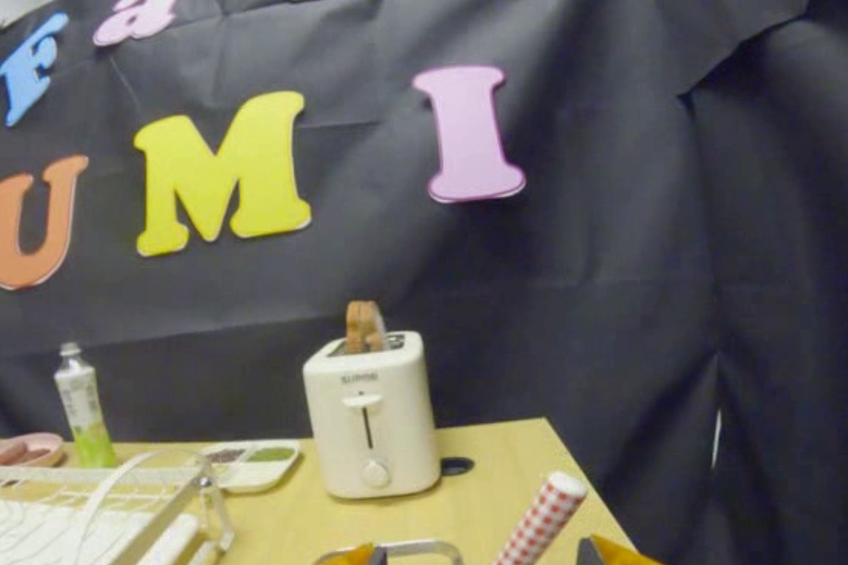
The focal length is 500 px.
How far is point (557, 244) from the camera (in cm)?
84.5
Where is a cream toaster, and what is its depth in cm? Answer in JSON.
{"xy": [368, 401], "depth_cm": 45.6}
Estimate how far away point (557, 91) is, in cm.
80.4
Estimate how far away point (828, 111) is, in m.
0.418
